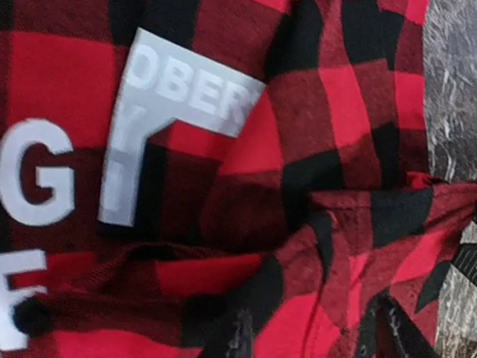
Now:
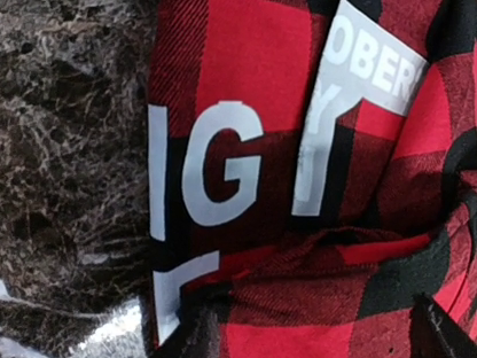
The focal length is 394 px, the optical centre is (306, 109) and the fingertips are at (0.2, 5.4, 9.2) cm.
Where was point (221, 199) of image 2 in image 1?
[37, 202]
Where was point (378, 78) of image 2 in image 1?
[196, 100]
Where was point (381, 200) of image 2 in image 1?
[209, 216]
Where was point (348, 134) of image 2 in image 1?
[160, 152]
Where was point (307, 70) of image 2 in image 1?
[111, 94]
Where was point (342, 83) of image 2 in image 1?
[148, 105]
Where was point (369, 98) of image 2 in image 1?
[185, 119]
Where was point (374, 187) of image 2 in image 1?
[199, 203]
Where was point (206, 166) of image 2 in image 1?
[20, 173]
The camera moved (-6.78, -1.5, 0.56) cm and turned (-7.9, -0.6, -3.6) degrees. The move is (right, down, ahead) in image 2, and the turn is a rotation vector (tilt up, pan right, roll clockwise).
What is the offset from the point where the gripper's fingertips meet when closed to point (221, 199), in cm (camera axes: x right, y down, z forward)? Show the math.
Same point in image 1: (37, 202)
Lens distortion: too large to triangulate
Depth by eye: about 10.8 cm
Right of the camera = (x - centre x) * depth / focal length = (221 - 306) * 10.8 / 394 = -2.3 cm
Down from the camera = (y - centre y) * depth / focal length = (199 - 109) * 10.8 / 394 = 2.5 cm
From the fingertips = (right, down, depth) - fingertips = (-2.3, 2.5, 10.8) - (0.2, 5.4, 9.2) = (-2.5, -2.9, 1.6) cm
Between the fingers? no
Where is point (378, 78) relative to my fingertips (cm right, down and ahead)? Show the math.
Same point in image 1: (196, 100)
Lens distortion: small
Corrected for the turn = (196, 100) rotated by (7.9, 0.6, 3.6) degrees = (201, 38)
Parallax in x = 201 - 378 = -177 px
Pixels from centre = 201 - 306 = -105 px
Depth = (focal length * move right - pixels from centre * move ahead) / parallax = (394 * (-6.78) - (-105) * 0.56) / (-177) = (-2671.32 - (-58.8)) / (-177) = -2612.52 / (-177) = 14.8 cm
Right of the camera = (x - centre x) * depth / focal length = (378 - 306) * 14.8 / 394 = 2.7 cm
Down from the camera = (y - centre y) * depth / focal length = (78 - 109) * 14.8 / 394 = -1.2 cm
From the fingertips = (right, down, depth) - fingertips = (2.7, -1.2, 14.8) - (0.2, 5.4, 9.2) = (2.5, -6.6, 5.6) cm
Between the fingers? no
